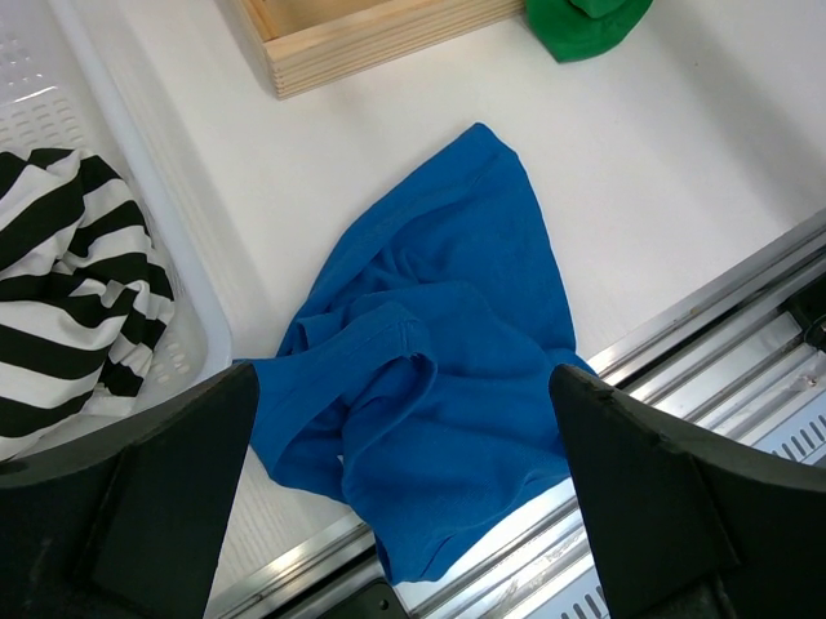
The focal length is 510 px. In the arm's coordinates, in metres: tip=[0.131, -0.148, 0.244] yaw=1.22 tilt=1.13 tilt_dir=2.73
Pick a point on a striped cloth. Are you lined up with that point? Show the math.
Striped cloth: pixel (87, 308)
Going straight down, the gripper lands at: (376, 417)
Error right in the image ≈ -0.173 m
Error up in the image ≈ 0.058 m
Image right, in the arm's axes = (cos(yaw), sin(yaw)) = (cos(1.22), sin(1.22)) = (0.344, 0.939)
Image up, in the arm's axes = (-sin(yaw), cos(yaw)) = (-0.939, 0.344)
Move = error right × image right + error up × image up = -0.173 × (0.344, 0.939) + 0.058 × (-0.939, 0.344) = (-0.114, -0.142) m
New position = tip + move = (0.131, -0.148) + (-0.114, -0.142) = (0.017, -0.290) m
Length of the move = √((-0.114)² + (-0.142)²) = 0.182 m
Lined up (within 0.02 m)? 0.182 ≥ 0.02, so no
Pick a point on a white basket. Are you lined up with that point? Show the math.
White basket: pixel (49, 108)
Going straight down, the gripper lands at: (376, 417)
Error right in the image ≈ -0.266 m
Error up in the image ≈ 0.241 m
Image right, in the arm's axes = (cos(yaw), sin(yaw)) = (cos(1.22), sin(1.22)) = (0.344, 0.939)
Image up, in the arm's axes = (-sin(yaw), cos(yaw)) = (-0.939, 0.344)
Move = error right × image right + error up × image up = -0.266 × (0.344, 0.939) + 0.241 × (-0.939, 0.344) = (-0.318, -0.167) m
New position = tip + move = (0.131, -0.148) + (-0.318, -0.167) = (-0.187, -0.315) m
Length of the move = √((-0.318)² + (-0.167)²) = 0.359 m
Lined up (within 0.02 m)? 0.359 ≥ 0.02, so no
